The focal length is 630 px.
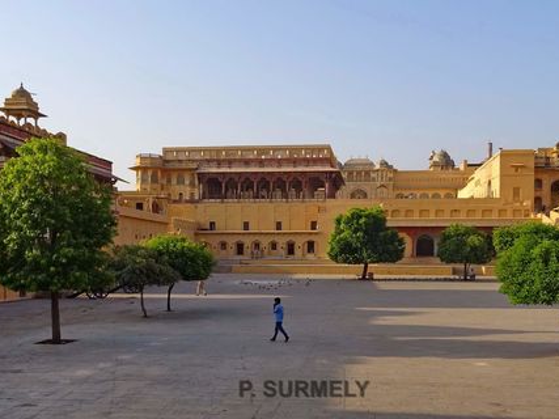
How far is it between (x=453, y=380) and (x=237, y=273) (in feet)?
130

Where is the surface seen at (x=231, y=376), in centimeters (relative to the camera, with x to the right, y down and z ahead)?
(-88, 305, 1150)

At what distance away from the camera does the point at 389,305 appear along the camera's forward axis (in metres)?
24.9

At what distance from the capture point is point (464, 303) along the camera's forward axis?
2600 cm

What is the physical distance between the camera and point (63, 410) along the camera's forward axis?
9.35 metres

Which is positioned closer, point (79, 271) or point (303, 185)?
point (79, 271)

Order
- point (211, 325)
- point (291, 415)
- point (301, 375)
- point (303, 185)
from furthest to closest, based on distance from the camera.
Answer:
point (303, 185) → point (211, 325) → point (301, 375) → point (291, 415)

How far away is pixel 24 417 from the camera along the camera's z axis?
9046 mm

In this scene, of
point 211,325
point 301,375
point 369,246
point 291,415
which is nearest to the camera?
point 291,415

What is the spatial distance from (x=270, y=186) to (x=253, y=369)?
57.0 meters

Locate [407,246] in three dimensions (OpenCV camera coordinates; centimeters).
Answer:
(1158, 337, 5606)

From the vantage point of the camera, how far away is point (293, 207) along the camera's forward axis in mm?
61960

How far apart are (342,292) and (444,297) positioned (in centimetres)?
559

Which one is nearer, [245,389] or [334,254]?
[245,389]

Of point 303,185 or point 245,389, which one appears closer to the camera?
point 245,389

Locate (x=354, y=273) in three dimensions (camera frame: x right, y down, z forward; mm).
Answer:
(5828, 4953, 48622)

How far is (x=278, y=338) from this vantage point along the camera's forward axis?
1608 centimetres

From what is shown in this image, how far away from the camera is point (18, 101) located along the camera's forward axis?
3769 centimetres

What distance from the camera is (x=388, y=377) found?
11252mm

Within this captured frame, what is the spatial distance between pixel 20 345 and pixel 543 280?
12363 millimetres

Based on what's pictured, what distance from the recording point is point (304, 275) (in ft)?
160

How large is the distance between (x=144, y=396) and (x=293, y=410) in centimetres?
252

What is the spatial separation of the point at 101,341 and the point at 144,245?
7759mm
